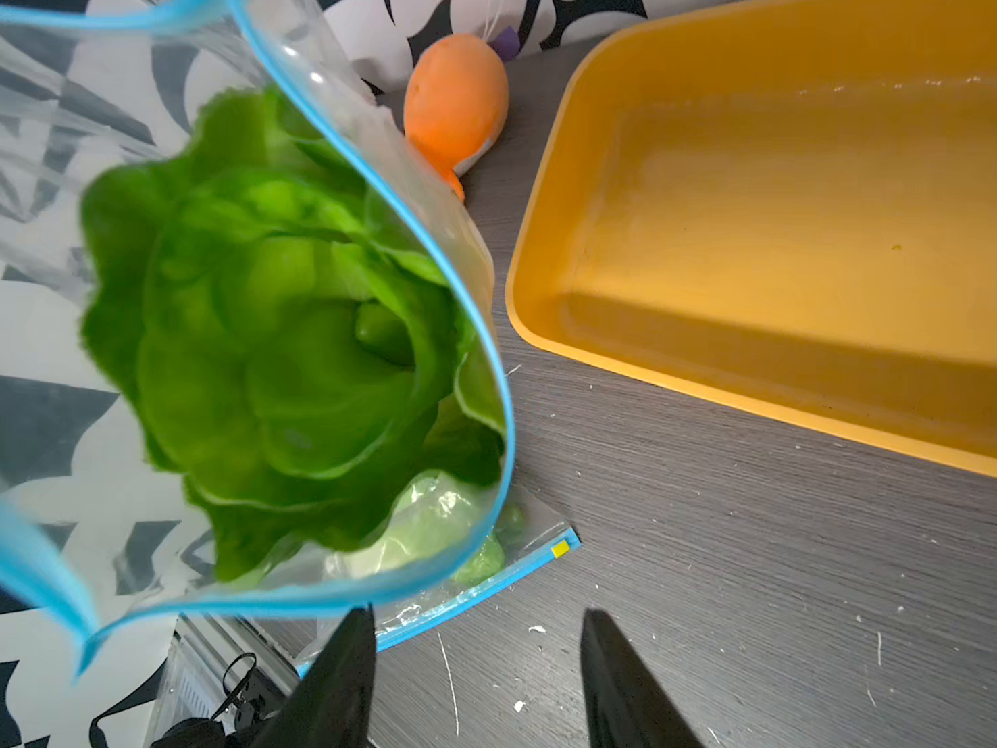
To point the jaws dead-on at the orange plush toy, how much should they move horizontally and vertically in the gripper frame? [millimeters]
left: 34 mm, up: 116 mm
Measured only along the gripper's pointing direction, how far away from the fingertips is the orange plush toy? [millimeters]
428 mm
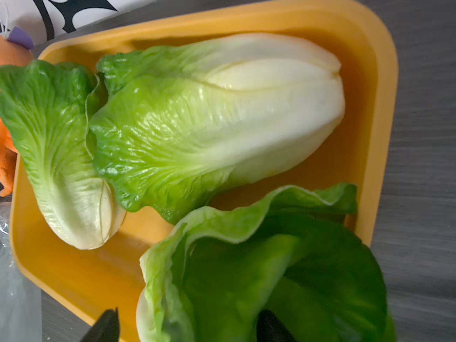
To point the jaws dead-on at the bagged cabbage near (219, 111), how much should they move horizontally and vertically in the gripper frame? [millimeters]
right: 14 mm, up: 62 mm
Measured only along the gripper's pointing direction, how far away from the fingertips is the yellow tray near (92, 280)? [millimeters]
129 mm
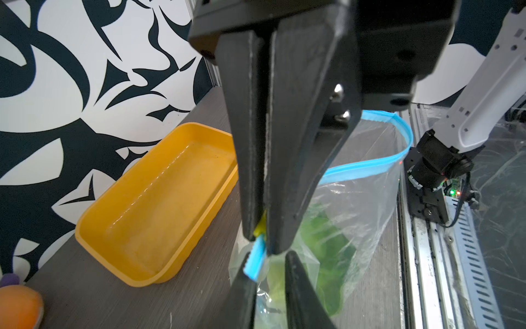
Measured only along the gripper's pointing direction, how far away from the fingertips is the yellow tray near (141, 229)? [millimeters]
245 mm
